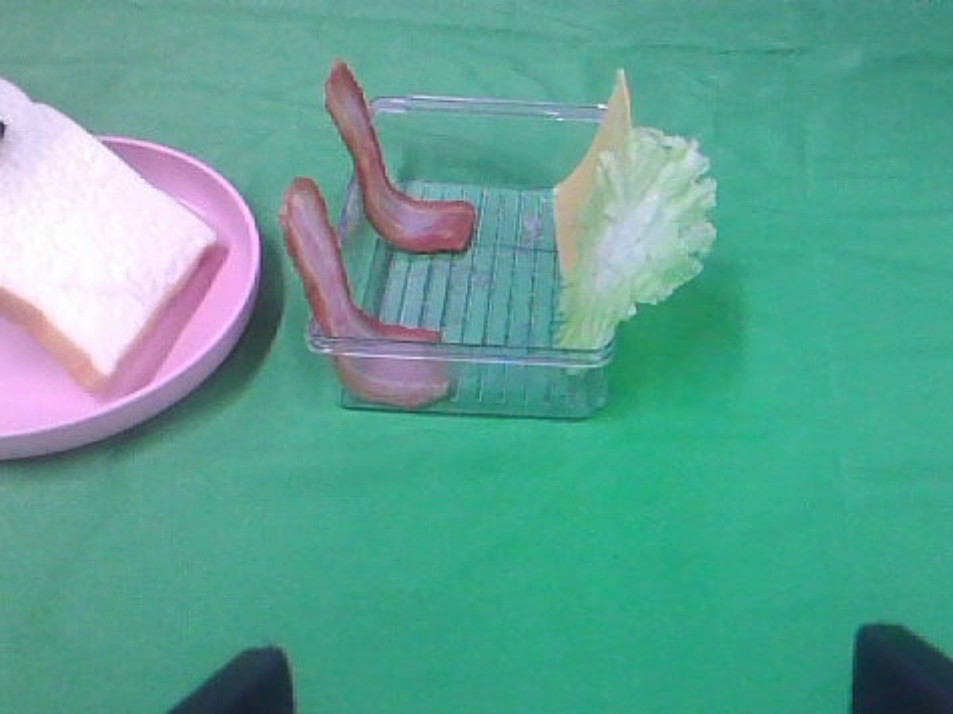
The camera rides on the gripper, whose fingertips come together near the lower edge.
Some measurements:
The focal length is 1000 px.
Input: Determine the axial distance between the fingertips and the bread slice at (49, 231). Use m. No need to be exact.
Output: 0.36 metres.
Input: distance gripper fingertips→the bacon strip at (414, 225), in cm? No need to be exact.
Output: 45 centimetres.
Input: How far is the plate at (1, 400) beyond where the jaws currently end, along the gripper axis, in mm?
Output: 328 millimetres.
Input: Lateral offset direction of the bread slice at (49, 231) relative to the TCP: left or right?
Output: Left.
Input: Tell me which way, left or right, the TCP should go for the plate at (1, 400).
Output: Left.
